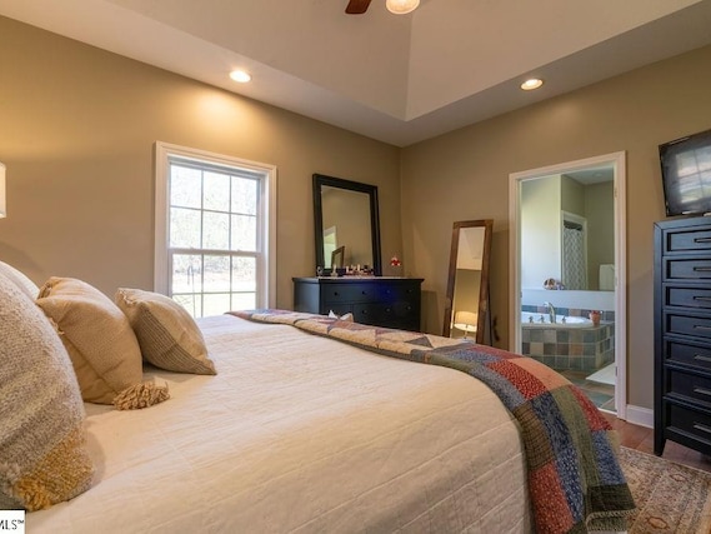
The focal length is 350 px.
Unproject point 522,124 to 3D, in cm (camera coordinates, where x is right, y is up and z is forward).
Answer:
(153, 131, 327)

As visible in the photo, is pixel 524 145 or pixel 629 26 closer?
pixel 629 26

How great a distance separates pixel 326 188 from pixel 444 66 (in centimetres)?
149

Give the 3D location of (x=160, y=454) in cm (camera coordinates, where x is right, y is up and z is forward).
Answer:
(-35, -34, 63)

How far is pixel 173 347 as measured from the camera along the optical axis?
110cm

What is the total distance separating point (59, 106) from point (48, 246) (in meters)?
0.90

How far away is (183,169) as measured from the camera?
2825mm

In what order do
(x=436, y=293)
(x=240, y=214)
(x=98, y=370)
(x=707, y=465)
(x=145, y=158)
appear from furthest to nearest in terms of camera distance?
(x=436, y=293) > (x=240, y=214) > (x=145, y=158) > (x=707, y=465) > (x=98, y=370)

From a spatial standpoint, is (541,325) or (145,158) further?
(541,325)

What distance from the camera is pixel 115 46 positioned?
238 cm

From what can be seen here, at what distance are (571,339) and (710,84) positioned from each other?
2627mm

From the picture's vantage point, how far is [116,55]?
2461mm

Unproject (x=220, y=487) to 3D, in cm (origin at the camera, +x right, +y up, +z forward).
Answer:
(-22, -35, 57)

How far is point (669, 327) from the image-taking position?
2090mm

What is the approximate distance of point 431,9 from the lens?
281 cm

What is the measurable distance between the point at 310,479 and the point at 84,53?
302 centimetres

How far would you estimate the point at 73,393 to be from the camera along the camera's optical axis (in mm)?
625

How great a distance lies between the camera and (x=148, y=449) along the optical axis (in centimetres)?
65

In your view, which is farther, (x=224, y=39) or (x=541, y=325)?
(x=541, y=325)

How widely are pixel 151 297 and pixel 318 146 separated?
269 cm

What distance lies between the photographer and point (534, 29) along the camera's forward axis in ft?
8.28

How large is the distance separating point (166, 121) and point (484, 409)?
285 centimetres

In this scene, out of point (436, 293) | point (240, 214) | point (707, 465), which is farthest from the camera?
point (436, 293)
